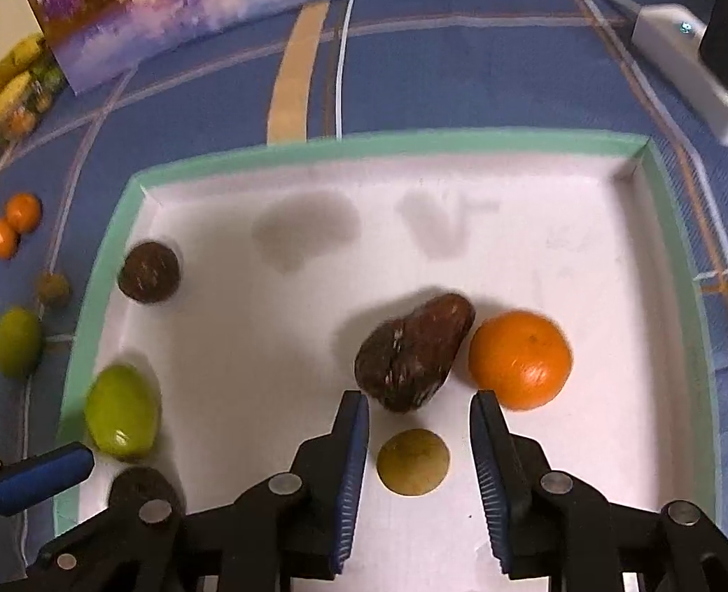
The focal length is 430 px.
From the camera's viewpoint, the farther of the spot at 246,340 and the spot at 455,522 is the spot at 246,340.
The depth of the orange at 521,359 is 14 cm.
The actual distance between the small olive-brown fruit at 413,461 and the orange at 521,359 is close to 5 cm.
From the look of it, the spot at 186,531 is 7 cm from the camera.
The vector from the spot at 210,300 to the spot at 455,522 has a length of 16 cm.
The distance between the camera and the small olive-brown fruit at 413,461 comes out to 14 cm.
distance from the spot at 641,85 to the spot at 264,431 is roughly 30 cm
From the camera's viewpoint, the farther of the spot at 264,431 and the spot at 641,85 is the spot at 641,85.
